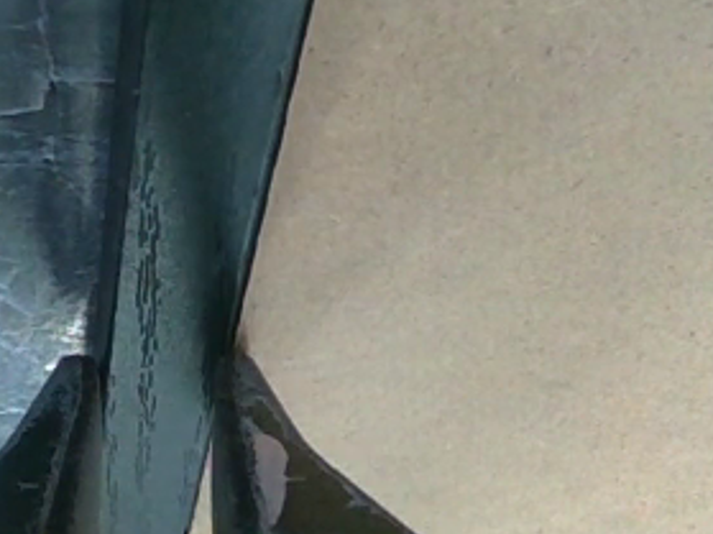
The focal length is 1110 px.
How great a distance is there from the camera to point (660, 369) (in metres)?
0.17

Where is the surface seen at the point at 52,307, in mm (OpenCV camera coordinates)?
(-42, 6, 148)

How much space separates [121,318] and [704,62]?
77 mm

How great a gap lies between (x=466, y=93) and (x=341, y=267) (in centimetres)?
3.0

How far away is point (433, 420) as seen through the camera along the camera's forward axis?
17.4 cm

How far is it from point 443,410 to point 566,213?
1.67 inches

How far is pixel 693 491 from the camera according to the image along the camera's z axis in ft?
0.66

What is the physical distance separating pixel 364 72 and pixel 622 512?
0.11 metres

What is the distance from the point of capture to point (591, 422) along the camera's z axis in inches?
7.08

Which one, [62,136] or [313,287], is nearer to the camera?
[62,136]

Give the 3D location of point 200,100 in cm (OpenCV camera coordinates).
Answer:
(-1.8, -1.9, 12.2)

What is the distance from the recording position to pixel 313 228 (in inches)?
5.51

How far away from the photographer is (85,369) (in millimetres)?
129

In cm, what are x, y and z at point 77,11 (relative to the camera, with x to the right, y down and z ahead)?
(-3.0, -2.7, 11.4)

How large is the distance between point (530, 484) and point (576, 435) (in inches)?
0.57

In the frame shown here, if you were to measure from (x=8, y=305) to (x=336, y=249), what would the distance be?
0.149ft

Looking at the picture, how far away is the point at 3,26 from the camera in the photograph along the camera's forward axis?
0.371 feet

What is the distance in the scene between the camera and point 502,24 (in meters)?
0.12

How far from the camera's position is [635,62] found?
0.13 meters
